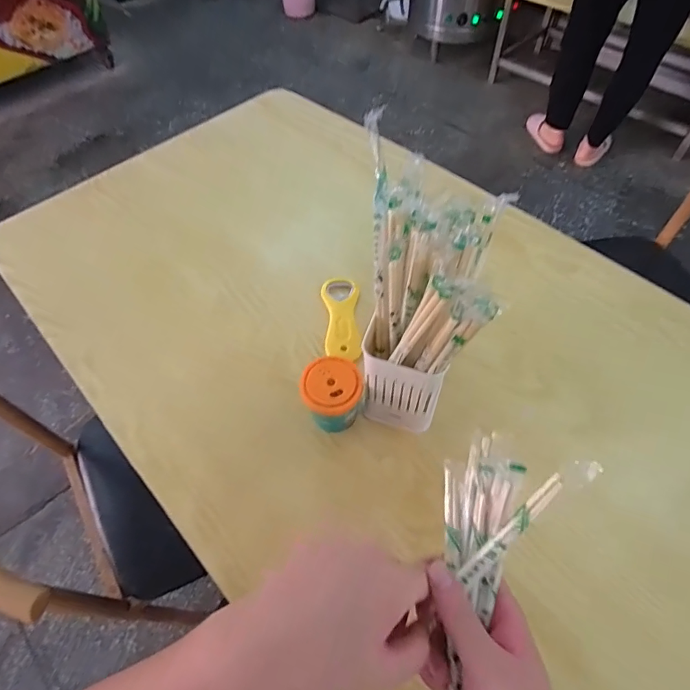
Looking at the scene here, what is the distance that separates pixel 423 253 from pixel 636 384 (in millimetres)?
322

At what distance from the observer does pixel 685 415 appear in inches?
17.69

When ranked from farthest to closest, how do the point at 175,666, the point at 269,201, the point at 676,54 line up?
the point at 676,54
the point at 269,201
the point at 175,666

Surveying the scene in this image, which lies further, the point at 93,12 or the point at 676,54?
the point at 93,12

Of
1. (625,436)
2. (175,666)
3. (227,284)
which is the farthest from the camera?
(227,284)

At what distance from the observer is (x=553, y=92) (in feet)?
5.587

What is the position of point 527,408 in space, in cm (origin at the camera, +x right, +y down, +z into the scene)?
(19.5, 6.8, 47.8)

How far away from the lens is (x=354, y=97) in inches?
81.38

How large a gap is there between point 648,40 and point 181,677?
1.981m

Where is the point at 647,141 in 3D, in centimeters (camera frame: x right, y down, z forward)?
(121.0, -81.2, 179.1)

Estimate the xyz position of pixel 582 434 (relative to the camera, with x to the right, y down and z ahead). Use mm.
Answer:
(243, 92, 459)

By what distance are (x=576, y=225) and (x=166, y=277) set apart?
60.46 inches

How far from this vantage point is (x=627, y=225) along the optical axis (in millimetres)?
1582

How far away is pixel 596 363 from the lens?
503mm

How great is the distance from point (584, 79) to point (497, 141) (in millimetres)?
344

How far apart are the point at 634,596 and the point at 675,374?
23.0 cm

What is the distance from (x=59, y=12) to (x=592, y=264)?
241.3 centimetres

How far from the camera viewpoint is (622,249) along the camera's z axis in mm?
1035

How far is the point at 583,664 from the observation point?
0.382 m

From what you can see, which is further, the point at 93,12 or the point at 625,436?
the point at 93,12

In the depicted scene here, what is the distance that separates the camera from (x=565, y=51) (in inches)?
62.74

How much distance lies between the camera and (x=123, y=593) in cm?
70.2

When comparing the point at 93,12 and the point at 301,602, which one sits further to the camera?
the point at 93,12
